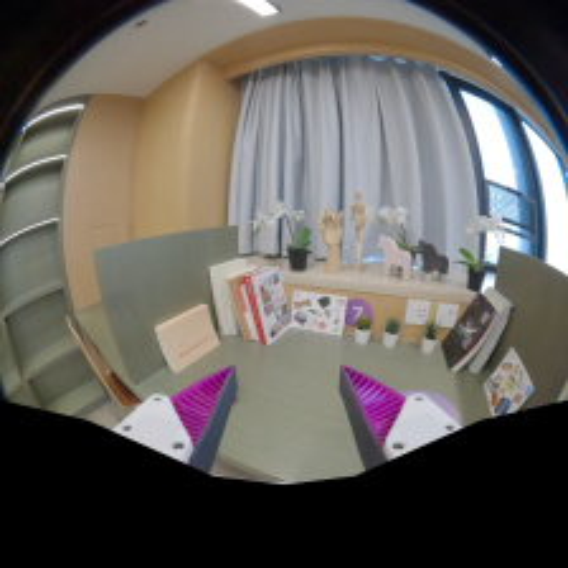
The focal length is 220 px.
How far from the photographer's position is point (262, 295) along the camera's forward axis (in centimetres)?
73.8

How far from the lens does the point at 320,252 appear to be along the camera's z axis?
1102 mm

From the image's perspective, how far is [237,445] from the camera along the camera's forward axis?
0.362m

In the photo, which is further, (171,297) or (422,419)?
(171,297)

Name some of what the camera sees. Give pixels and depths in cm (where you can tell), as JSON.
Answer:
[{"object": "window", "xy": [503, 166]}, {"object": "tan board", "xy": [186, 335], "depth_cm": 64.4}, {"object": "potted plant", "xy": [300, 247], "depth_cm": 90.1}, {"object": "grey curtain", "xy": [343, 148], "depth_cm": 97.0}]

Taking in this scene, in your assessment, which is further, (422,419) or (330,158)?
(330,158)

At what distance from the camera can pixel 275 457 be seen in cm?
33.4

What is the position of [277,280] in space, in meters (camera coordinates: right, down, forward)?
(-0.026, -0.012, 0.841)

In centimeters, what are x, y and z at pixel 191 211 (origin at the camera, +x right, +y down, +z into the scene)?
(-48.9, -37.6, 105.3)

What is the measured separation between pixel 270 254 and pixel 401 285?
25.97 inches

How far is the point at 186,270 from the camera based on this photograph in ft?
2.190

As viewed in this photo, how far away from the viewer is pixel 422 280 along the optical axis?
2.389 ft

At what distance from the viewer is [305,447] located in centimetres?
35.8

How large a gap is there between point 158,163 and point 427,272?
61.15 inches

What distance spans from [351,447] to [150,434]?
438 mm

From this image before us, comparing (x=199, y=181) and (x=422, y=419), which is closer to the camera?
(x=422, y=419)

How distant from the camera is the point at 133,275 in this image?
488 millimetres

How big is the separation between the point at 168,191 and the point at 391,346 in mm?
1324
